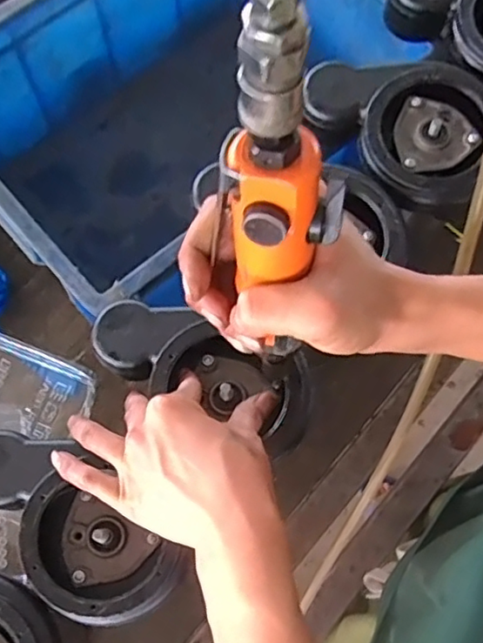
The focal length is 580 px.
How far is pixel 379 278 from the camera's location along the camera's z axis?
31.1 centimetres

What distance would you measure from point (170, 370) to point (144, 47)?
46.3 cm

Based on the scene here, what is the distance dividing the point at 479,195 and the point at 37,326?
46.7 cm

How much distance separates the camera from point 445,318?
0.314 meters

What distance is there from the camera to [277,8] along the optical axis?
0.196m

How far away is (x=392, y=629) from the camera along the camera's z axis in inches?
16.77

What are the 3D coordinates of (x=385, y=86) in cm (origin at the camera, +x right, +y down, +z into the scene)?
(11.4, -17.4, 51.8)

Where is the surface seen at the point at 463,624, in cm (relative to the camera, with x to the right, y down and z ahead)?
(13.5, 18.5, 32.0)

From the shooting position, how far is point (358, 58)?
0.715 meters

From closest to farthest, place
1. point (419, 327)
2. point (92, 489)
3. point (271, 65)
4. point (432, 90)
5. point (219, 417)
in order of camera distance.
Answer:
point (271, 65) → point (419, 327) → point (92, 489) → point (219, 417) → point (432, 90)

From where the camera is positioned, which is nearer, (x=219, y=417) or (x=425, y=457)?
(x=219, y=417)

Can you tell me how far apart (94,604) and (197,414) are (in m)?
0.148

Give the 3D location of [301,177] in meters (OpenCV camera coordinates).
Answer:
(0.023, -0.051, 0.246)

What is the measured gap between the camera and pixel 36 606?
0.365 meters

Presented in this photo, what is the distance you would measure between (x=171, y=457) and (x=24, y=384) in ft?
1.086

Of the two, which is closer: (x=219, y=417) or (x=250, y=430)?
(x=250, y=430)

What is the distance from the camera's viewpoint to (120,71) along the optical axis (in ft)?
2.431

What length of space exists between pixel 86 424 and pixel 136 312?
0.097 meters

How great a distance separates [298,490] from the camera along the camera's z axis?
24.10 inches

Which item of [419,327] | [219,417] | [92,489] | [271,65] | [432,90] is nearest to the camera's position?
[271,65]

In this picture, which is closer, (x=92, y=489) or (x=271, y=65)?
(x=271, y=65)

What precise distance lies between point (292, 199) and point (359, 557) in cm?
40.4

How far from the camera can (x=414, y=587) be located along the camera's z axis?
0.410 meters
